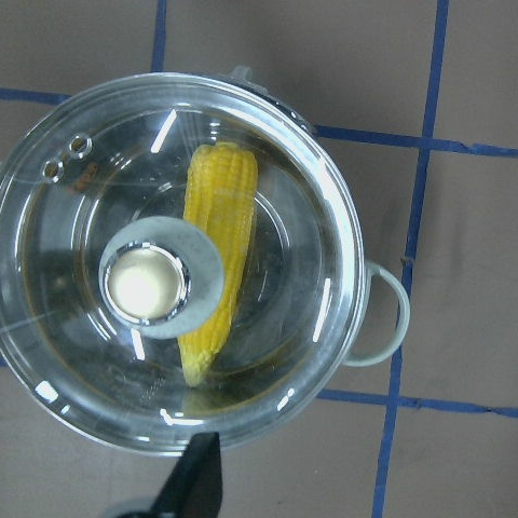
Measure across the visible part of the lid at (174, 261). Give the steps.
Physical span ≈ 23.9 cm
Endpoints: (174, 73), (174, 452)
Span in the image = 452 - 73 = 379 px
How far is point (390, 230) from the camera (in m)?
0.453
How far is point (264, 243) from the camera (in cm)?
41.3
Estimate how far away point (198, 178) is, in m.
0.355
